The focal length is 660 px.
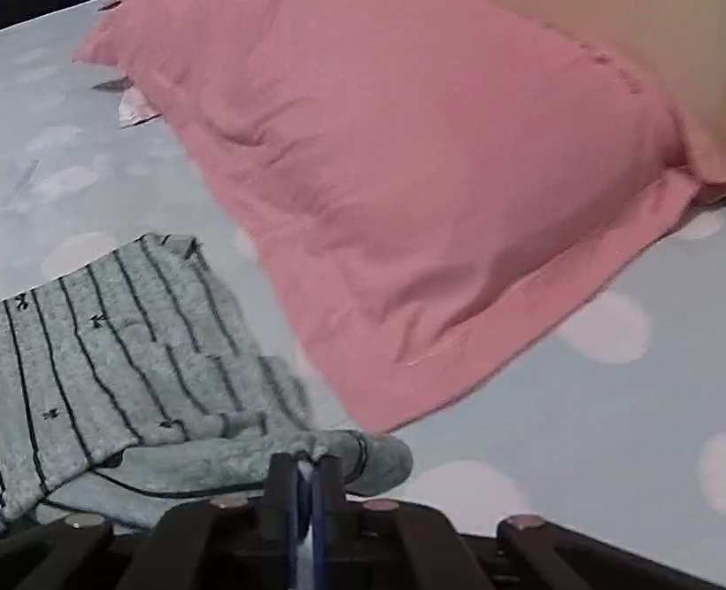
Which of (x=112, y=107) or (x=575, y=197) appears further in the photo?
(x=112, y=107)

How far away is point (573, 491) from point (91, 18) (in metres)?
1.335

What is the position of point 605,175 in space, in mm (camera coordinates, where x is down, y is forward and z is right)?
(-98, 511, 199)

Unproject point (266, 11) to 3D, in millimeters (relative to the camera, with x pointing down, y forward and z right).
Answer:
(-309, 667, -100)

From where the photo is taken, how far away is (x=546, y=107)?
0.518m

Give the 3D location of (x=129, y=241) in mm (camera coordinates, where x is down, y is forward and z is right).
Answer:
(-50, 583, -214)

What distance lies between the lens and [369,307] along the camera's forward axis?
18.49 inches

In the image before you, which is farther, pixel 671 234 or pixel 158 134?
pixel 158 134

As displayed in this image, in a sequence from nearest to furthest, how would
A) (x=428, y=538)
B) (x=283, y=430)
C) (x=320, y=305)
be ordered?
(x=428, y=538)
(x=283, y=430)
(x=320, y=305)

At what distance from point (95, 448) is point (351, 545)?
0.330m

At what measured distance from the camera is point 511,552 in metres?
0.083

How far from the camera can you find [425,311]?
1.510ft

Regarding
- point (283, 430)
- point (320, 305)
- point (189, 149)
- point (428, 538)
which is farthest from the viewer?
point (189, 149)

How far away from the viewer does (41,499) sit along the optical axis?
0.352 m

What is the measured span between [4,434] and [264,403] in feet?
0.590

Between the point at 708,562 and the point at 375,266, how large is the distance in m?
0.302

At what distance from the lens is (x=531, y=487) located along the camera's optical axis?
0.357 metres

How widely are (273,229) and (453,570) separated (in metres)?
0.496

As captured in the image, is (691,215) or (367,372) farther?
(691,215)

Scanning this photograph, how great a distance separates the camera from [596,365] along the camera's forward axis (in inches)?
16.77

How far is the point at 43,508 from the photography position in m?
0.346

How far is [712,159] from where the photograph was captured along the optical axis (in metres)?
0.551

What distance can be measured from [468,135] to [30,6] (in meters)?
2.089
